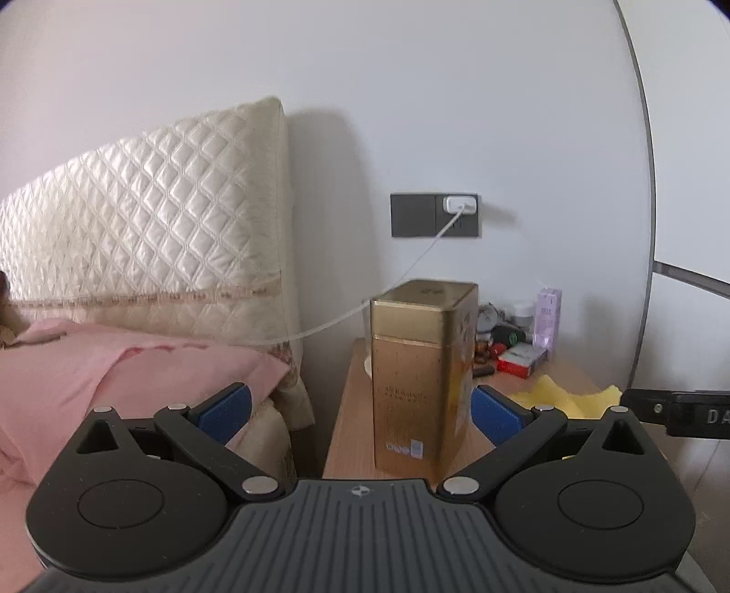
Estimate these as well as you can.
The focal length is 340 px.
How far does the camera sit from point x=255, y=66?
55.4 cm

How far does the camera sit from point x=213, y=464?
6.7 cm

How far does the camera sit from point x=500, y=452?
7.1 cm

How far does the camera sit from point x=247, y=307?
54.8 cm

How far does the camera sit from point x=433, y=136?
58.6 cm

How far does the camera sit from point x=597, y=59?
47.9 cm

